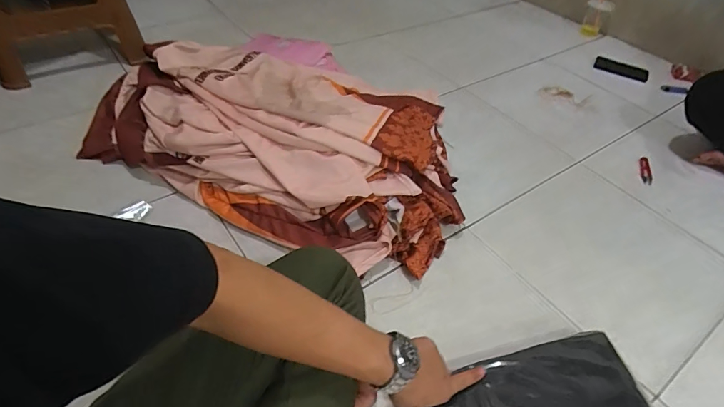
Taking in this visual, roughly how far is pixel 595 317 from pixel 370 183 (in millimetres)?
452

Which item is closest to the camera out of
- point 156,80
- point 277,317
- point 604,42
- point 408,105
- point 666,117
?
point 277,317

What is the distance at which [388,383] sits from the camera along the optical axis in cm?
44.7

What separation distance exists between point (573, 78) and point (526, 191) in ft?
1.699

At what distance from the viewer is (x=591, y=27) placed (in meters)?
1.407

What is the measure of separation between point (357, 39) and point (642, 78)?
0.859 meters

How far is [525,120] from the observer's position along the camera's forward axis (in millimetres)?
1072

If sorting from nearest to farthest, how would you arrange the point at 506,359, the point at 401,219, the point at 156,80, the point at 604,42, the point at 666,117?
the point at 506,359
the point at 401,219
the point at 156,80
the point at 666,117
the point at 604,42

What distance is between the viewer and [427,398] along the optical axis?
1.617 feet

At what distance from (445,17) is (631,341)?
1.037 meters

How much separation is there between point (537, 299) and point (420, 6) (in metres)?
0.986

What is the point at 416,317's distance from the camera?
27.02 inches

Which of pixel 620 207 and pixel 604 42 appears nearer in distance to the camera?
pixel 620 207

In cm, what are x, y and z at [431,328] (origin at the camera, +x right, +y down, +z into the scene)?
(11.2, 20.2, 67.4)

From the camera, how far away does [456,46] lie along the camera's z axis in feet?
4.130

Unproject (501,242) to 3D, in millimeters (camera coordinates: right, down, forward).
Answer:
(273, 77, 816)

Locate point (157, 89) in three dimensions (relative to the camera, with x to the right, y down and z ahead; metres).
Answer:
(-0.423, -0.236, 0.858)

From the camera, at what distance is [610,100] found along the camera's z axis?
3.842 feet

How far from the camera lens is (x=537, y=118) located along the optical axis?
42.53 inches

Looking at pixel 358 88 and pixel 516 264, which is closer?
pixel 516 264

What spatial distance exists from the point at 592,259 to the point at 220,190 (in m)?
0.727

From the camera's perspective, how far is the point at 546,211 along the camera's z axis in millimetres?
880

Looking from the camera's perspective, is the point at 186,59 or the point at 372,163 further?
the point at 186,59
